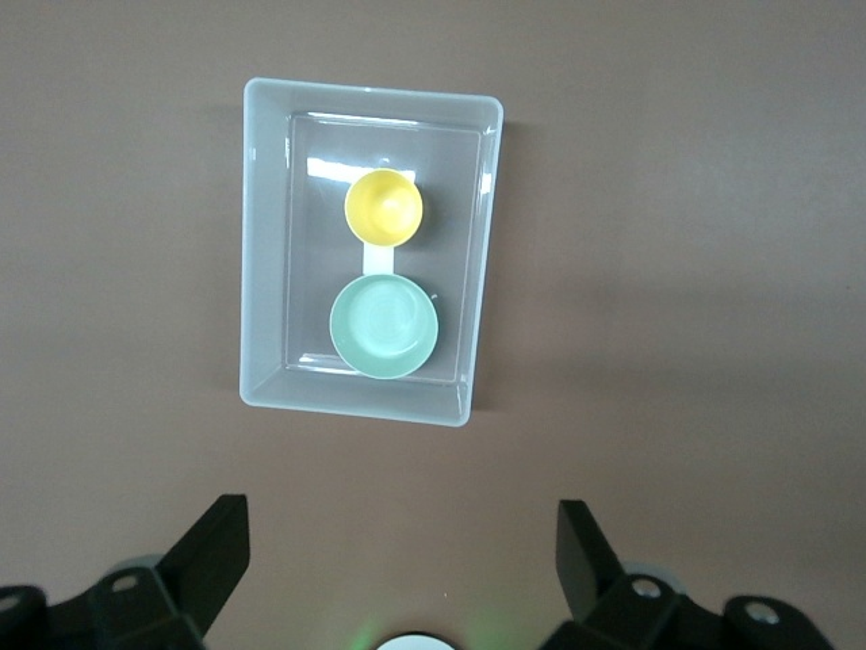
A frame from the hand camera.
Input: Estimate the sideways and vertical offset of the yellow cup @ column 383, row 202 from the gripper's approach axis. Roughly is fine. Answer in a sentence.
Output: The sideways and vertical offset from the gripper's axis to the yellow cup @ column 383, row 202 is 5 centimeters left and 16 centimeters up.
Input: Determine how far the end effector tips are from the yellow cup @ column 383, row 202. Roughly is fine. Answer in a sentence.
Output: The gap between the jaw tips and the yellow cup @ column 383, row 202 is about 44 centimeters.
